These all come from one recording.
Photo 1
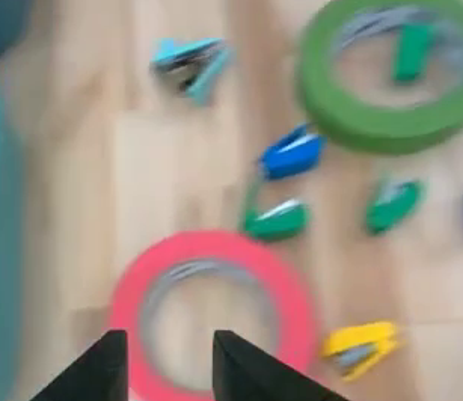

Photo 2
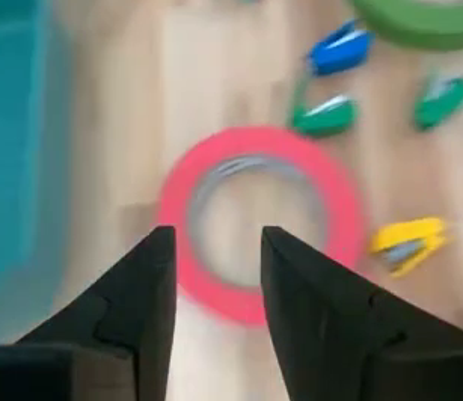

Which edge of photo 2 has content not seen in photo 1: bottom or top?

bottom

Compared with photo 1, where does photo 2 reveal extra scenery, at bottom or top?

bottom

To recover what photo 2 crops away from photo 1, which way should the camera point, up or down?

up

